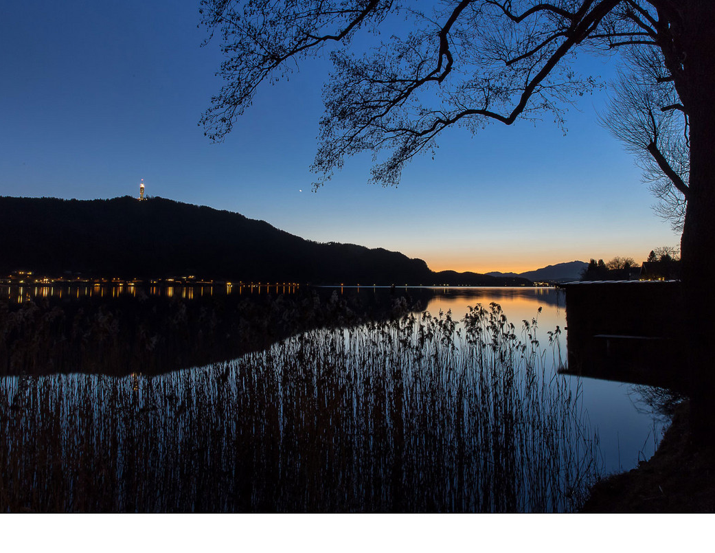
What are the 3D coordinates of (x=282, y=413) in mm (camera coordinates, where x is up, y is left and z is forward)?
(-1276, 711, 4143)

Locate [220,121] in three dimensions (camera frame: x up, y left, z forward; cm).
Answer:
(126, 111, 334)

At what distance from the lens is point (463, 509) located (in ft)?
11.2

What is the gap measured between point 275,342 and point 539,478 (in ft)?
9.15

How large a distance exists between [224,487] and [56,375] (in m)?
2.10

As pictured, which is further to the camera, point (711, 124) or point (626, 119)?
point (626, 119)

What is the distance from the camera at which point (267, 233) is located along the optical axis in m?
8.19

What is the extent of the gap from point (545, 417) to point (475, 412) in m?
0.78

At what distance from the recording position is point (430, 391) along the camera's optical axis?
4.39 m

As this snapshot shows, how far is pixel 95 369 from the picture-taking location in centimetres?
439

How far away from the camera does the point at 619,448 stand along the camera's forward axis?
14.4 ft

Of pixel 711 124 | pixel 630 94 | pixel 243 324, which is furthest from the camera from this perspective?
pixel 630 94

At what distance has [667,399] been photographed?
625 centimetres

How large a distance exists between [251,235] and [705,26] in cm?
689

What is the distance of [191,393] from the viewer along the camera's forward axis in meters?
4.30

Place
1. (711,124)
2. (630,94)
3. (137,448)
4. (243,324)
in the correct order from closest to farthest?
(711,124) < (137,448) < (243,324) < (630,94)

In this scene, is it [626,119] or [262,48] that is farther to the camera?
[626,119]

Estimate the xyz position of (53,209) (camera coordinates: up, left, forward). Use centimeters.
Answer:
(105, 473, 647)

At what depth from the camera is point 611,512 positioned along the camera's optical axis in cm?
289

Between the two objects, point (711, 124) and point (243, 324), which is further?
point (243, 324)

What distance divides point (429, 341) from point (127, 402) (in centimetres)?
336

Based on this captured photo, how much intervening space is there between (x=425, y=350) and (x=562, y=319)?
1556 centimetres

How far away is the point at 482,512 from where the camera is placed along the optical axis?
10.4ft
